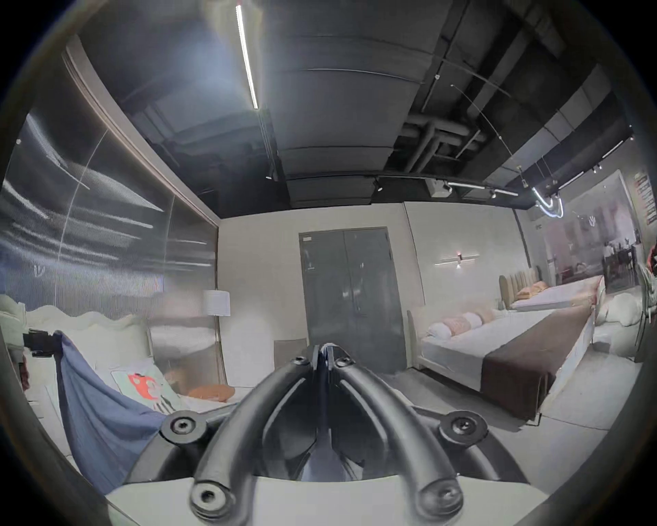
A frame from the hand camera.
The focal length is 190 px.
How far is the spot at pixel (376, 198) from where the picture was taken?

3227 millimeters from the camera.

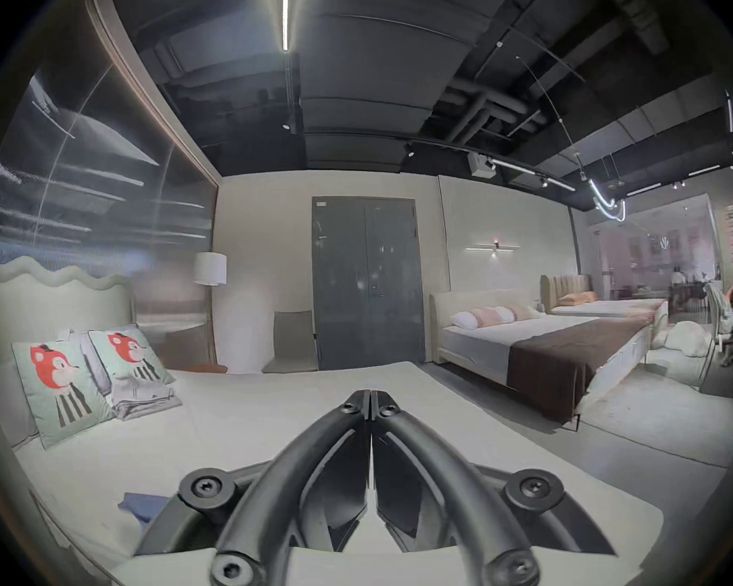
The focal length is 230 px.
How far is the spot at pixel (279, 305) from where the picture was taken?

2775 millimeters from the camera.

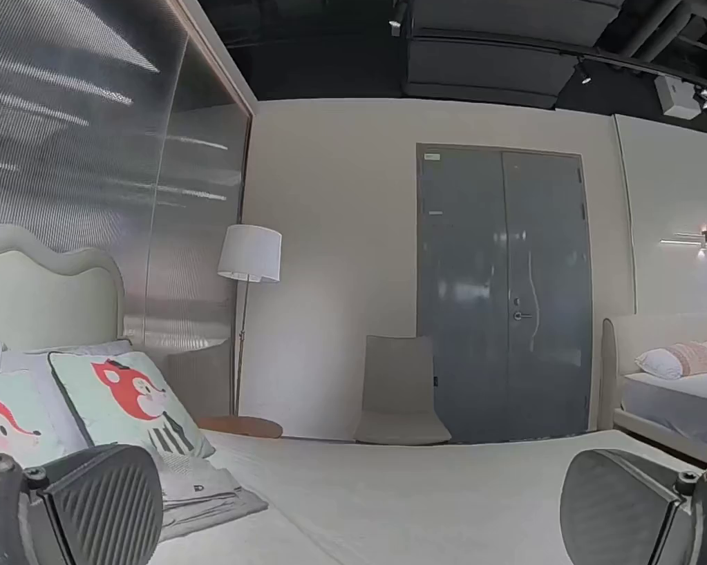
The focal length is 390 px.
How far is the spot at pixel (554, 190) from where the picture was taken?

2857 millimeters from the camera.

